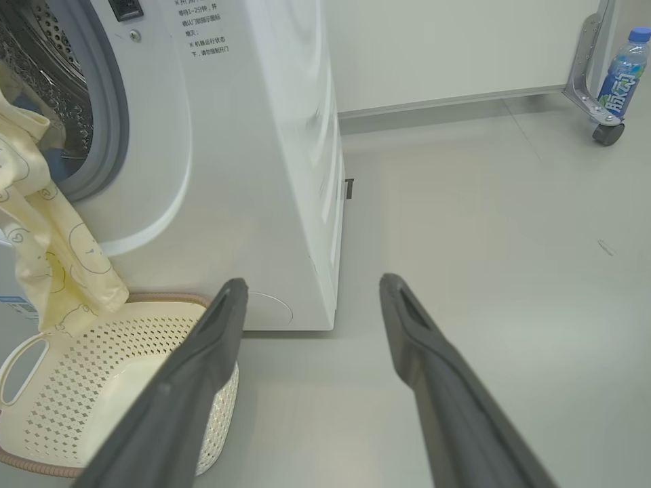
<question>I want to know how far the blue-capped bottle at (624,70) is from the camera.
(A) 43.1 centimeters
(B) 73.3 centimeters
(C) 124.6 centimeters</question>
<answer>(B)</answer>
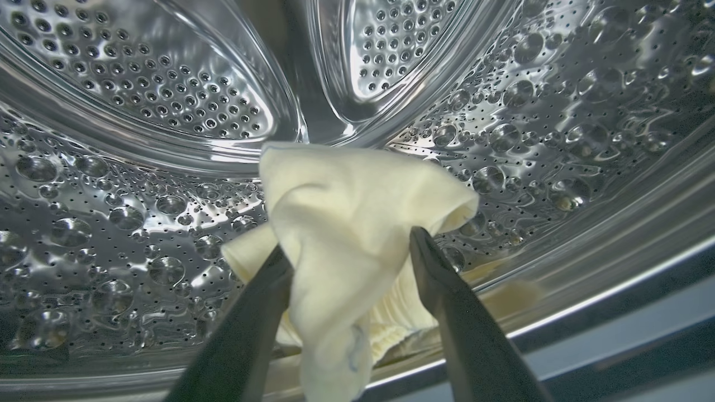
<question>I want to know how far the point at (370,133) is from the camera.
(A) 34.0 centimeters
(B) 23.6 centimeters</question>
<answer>(A)</answer>
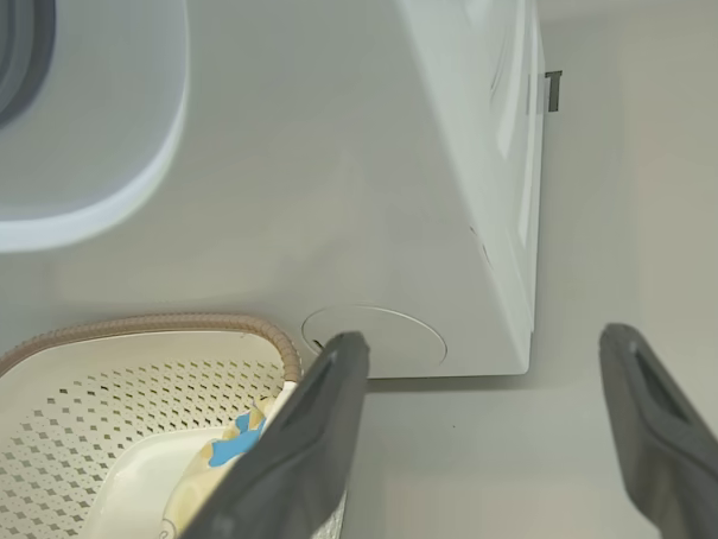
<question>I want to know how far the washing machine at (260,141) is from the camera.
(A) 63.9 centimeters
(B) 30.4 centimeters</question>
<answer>(B)</answer>
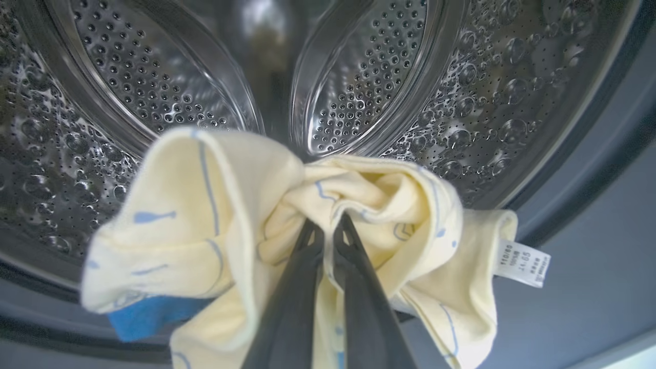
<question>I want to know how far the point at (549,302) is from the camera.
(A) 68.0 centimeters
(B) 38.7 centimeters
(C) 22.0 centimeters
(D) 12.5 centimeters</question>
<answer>(D)</answer>
